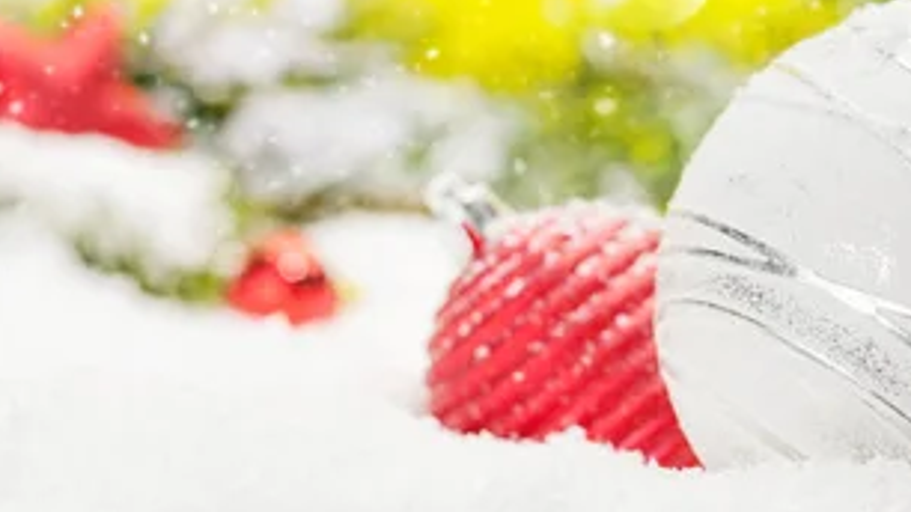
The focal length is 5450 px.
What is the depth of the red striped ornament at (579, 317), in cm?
73.8
